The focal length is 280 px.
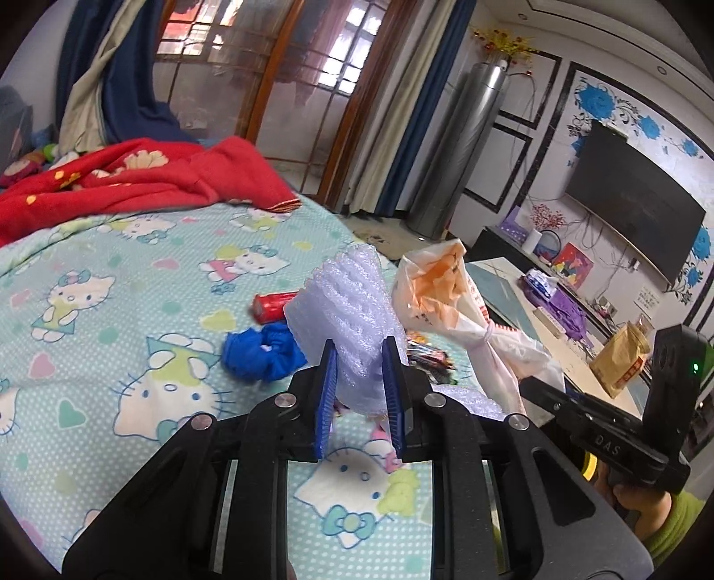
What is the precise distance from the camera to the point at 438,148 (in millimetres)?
2212

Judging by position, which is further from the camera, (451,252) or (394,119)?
(394,119)

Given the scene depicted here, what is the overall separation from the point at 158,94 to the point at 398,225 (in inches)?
88.62

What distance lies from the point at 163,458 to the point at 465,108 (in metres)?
2.642

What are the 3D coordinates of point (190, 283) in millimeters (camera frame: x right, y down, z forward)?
(-194, -1, 279)

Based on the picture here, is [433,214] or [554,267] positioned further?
[433,214]

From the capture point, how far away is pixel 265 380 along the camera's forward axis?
219mm

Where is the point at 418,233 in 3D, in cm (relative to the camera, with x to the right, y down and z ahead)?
(58.1, -47.6, 250.1)

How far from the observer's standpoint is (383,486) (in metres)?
0.174

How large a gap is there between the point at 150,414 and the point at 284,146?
2.007m

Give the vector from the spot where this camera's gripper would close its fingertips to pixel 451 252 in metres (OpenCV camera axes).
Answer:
(0.066, -0.057, 0.053)

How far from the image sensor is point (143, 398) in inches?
6.18

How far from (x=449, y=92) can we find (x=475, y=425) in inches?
108.02

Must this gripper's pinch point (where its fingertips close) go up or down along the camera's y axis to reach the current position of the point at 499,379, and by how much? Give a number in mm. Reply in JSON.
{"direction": "down", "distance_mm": 37}

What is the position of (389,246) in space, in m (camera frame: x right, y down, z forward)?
(0.172, -0.200, 1.436)

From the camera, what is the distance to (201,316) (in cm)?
25.0

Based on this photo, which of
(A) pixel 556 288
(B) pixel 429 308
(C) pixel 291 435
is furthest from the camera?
(A) pixel 556 288

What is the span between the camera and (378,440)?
209 mm

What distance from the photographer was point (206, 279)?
0.297 metres

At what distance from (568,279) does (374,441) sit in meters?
2.253

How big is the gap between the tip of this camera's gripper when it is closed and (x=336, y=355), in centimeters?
1.4

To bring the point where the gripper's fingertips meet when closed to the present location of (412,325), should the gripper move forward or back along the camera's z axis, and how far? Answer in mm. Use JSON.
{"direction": "forward", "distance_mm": 54}

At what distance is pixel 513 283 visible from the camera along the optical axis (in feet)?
3.704

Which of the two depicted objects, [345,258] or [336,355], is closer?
[336,355]

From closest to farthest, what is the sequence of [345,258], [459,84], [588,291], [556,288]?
[345,258] → [556,288] → [588,291] → [459,84]

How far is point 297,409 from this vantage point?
74mm

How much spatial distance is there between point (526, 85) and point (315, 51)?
1928mm
